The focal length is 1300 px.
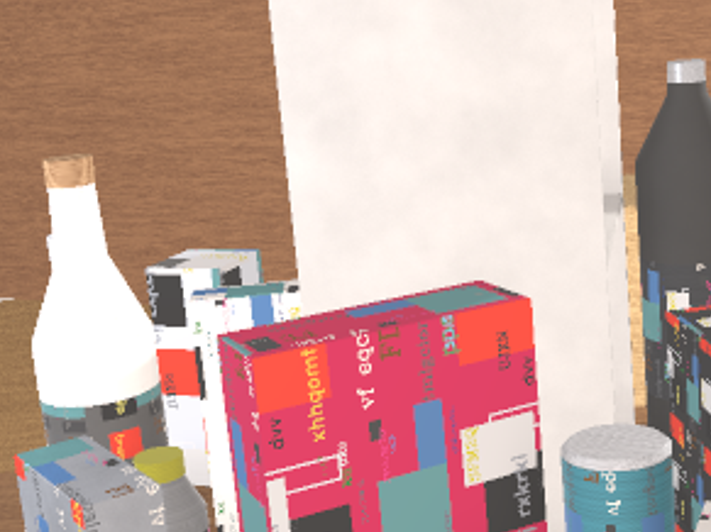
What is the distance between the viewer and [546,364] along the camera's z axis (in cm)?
83.8

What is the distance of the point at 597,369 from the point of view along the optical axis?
83.0cm

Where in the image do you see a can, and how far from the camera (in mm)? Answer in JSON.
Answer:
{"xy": [624, 530], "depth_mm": 726}

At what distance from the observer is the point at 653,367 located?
3.440ft

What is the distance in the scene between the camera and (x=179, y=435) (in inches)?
42.33

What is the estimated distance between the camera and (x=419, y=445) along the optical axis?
724 mm

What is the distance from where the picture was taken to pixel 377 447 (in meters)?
0.713

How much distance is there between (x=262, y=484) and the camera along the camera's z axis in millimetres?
697

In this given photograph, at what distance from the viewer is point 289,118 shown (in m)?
0.840
